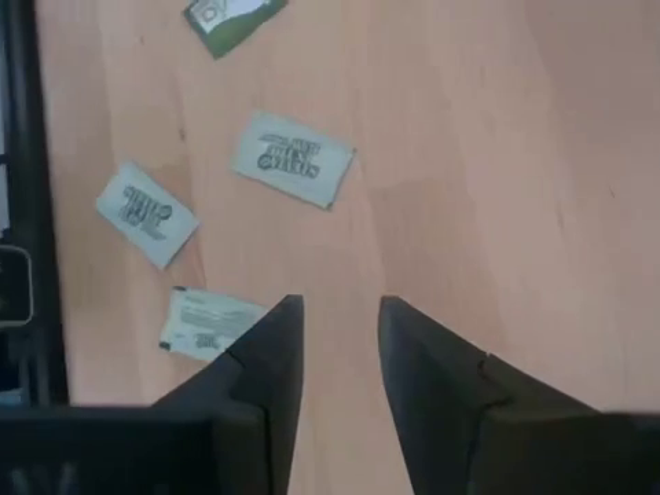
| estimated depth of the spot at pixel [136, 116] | 25.6 centimetres |
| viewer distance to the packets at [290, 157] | 23.6 centimetres |
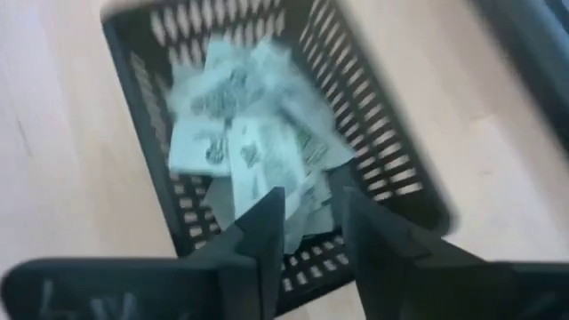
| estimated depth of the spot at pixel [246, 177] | 13.3 centimetres |
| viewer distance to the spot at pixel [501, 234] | 17.6 centimetres |
